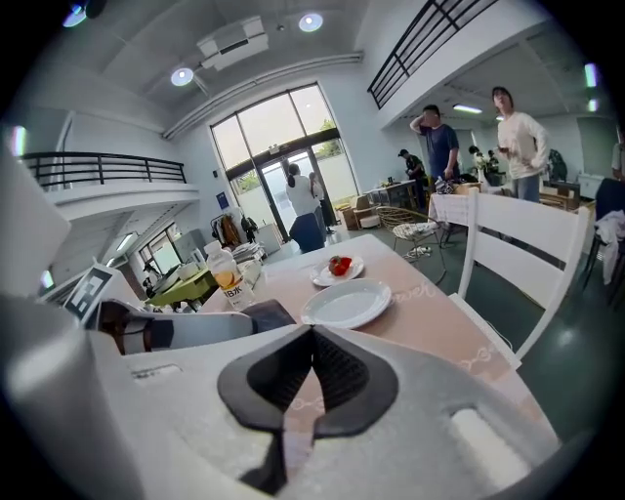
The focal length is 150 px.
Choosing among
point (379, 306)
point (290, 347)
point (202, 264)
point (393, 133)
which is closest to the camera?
point (290, 347)

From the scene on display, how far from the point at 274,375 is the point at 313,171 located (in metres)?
4.327

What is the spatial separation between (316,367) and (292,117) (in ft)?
16.148

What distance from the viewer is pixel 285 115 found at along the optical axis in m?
3.213

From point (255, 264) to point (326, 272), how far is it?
294 millimetres

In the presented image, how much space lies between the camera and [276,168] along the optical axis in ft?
12.149

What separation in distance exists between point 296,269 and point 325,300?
0.227 metres

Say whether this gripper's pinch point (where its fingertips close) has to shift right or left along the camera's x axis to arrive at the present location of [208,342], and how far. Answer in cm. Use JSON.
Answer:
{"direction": "left", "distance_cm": 6.4}

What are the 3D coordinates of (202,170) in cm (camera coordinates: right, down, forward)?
(-320.9, -230.0, 336.0)

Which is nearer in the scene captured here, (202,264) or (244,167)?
(202,264)

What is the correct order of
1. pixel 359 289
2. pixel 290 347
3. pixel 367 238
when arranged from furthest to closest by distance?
pixel 367 238 → pixel 359 289 → pixel 290 347

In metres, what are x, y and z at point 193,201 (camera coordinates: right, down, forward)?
(-3.552, -1.434, 3.550)

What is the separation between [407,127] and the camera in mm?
3060

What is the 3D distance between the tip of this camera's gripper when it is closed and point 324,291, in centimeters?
20.3

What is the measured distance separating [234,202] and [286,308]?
4311mm

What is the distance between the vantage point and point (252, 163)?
11.851 ft

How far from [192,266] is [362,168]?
162.08 inches

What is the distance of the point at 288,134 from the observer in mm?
3399

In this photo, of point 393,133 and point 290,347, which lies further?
point 393,133

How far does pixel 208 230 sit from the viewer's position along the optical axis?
12.595ft

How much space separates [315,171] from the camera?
12.365 ft

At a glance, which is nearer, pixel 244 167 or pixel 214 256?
pixel 214 256

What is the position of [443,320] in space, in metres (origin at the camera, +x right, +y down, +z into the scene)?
(0.185, 0.101, 0.157)

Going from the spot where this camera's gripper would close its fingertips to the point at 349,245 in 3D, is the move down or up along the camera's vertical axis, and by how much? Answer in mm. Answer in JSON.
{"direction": "up", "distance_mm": 69}

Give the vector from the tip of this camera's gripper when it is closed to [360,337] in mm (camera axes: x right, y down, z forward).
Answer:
(36, 1, -26)

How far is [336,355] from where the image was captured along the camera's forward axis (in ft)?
0.241

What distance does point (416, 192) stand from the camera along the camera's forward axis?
2.607 m
